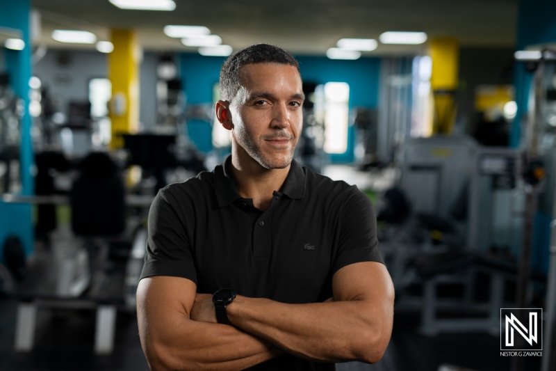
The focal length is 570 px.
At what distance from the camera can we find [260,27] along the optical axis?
10.1 meters

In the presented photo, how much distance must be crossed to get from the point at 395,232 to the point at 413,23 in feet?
16.6

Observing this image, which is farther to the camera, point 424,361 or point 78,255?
point 78,255

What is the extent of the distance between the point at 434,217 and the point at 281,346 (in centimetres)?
379

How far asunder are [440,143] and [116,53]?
727 cm

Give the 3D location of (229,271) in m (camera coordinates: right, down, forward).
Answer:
(-0.12, 0.22, 1.42)

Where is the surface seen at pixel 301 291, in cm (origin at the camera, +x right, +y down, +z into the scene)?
(6, 27, 144)

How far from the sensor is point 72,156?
250 inches

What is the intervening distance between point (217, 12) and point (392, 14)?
2.54 meters

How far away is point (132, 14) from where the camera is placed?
8.77 m

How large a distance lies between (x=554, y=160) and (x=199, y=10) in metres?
6.20

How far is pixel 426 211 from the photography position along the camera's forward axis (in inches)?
208

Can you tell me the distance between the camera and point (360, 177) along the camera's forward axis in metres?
13.2

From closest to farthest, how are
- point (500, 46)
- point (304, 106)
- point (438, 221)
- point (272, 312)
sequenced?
point (272, 312) < point (438, 221) < point (304, 106) < point (500, 46)

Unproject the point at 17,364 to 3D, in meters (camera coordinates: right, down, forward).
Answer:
(-1.56, 1.07, 3.38)

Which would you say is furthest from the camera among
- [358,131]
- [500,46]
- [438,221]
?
[358,131]

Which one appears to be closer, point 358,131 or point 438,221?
point 438,221

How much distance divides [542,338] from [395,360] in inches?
37.3

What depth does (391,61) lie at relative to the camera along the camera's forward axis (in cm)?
1580

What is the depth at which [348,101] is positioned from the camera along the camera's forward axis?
54.3ft

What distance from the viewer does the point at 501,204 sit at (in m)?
4.85

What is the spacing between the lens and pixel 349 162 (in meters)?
16.7

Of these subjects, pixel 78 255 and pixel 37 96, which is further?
pixel 37 96
